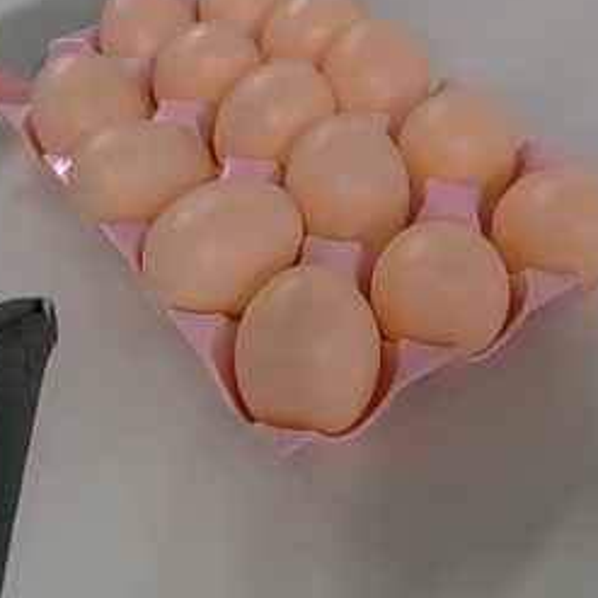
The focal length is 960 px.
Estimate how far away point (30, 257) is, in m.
0.342
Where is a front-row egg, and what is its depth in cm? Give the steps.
Location: (439, 277)
Opposite edges: (373, 271), (508, 298)
Span in the image = sqrt((508 - 373)^2 + (298 - 271)^2) = 138 px
Real span ≈ 3.9 cm
Distance = focal length * real span / span in the image = 960 * 3.9 / 138 = 27.1 cm
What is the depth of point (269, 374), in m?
0.253
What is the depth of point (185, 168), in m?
0.311
